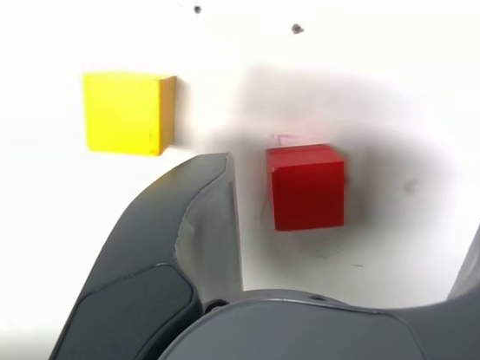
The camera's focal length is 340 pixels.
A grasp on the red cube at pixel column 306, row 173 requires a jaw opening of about 0.04 m.
